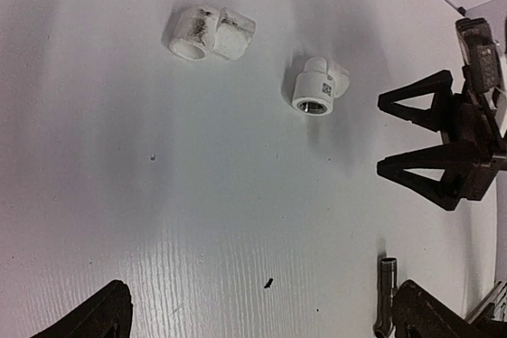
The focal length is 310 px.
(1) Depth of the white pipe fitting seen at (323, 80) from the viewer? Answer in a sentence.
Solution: Looking through the camera, the white pipe fitting seen at (323, 80) is about 26.7 centimetres away.
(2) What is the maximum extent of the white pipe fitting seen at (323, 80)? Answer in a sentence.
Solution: Measured along its longest side, the white pipe fitting seen at (323, 80) is about 5.8 centimetres.
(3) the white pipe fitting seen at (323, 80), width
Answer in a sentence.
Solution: A grasp on the white pipe fitting seen at (323, 80) requires a jaw opening of about 3.8 centimetres.
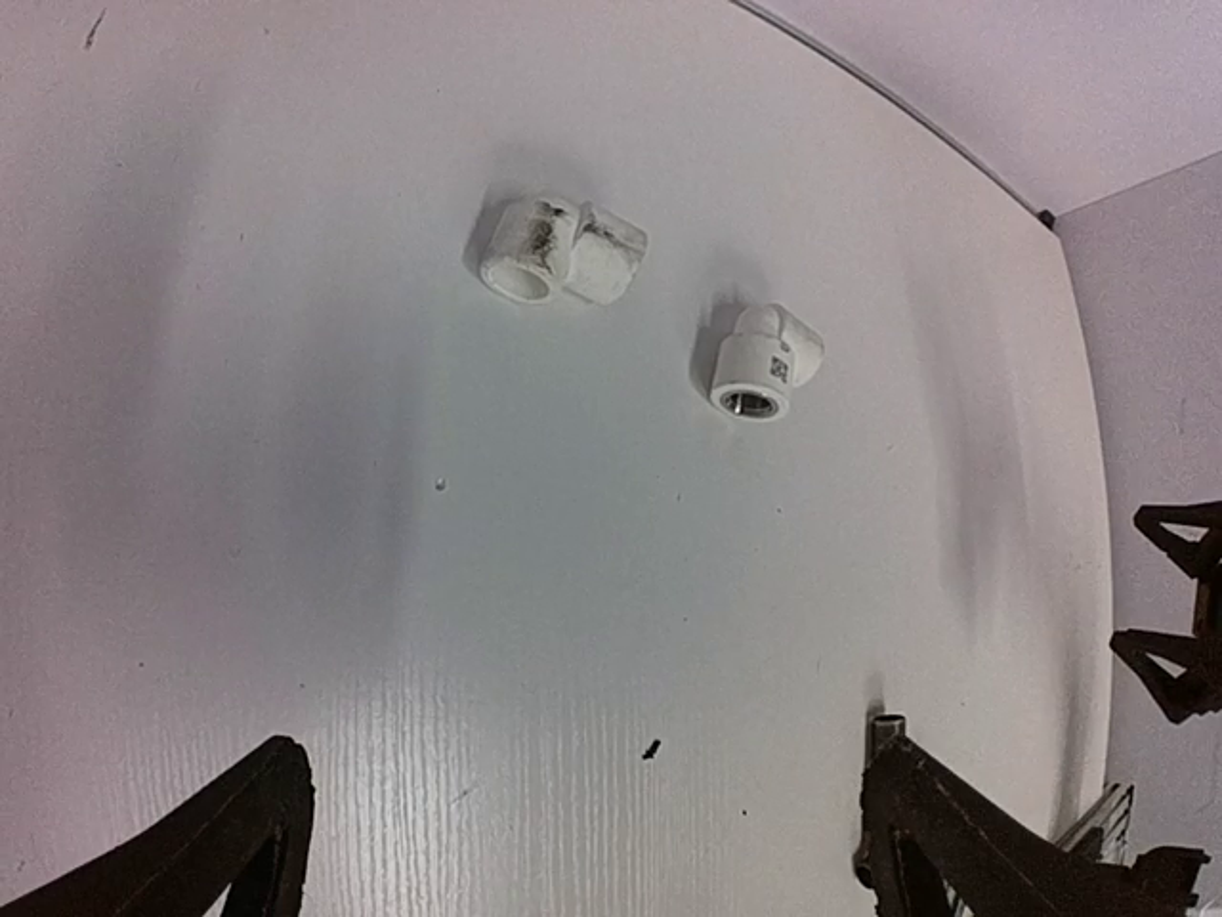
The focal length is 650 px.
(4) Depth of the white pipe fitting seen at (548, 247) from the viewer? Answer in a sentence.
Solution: Looking through the camera, the white pipe fitting seen at (548, 247) is about 24.0 centimetres away.
